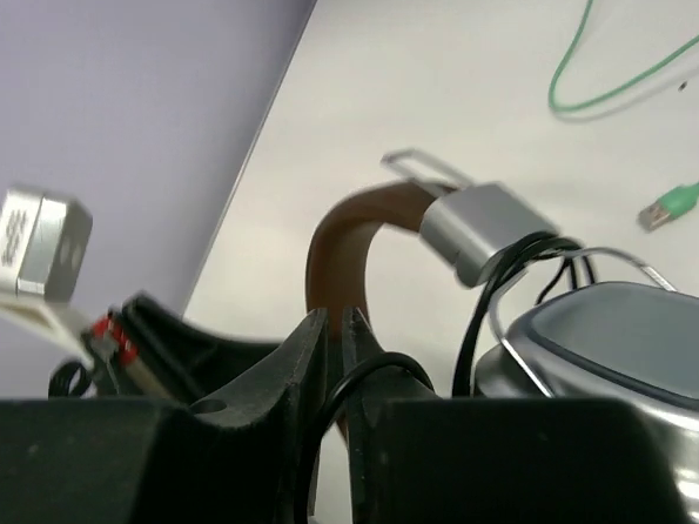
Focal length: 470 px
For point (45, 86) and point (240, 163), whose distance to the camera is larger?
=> Point (240, 163)
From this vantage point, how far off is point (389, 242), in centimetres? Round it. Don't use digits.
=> Forty-one centimetres
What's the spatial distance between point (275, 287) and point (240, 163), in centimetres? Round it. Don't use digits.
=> Twenty-eight centimetres
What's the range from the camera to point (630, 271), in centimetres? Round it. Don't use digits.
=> Twenty-eight centimetres
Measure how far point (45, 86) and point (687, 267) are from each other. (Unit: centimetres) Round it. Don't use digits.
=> Sixty-two centimetres
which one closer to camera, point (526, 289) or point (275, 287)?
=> Point (526, 289)
